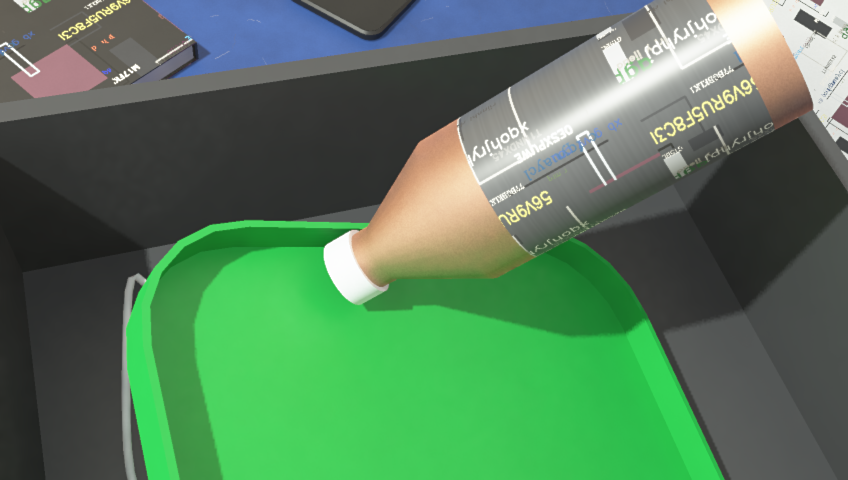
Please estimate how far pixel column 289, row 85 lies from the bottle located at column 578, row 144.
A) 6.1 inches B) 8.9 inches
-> A)
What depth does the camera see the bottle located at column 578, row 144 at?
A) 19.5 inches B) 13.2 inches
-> B)
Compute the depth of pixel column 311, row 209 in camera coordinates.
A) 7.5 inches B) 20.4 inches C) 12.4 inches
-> B)
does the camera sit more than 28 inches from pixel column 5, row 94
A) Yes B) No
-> B)
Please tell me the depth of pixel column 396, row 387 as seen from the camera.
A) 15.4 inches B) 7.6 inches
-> A)
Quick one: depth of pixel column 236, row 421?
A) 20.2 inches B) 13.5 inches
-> B)
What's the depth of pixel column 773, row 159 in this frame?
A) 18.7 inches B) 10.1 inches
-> A)
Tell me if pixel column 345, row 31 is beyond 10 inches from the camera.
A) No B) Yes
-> B)
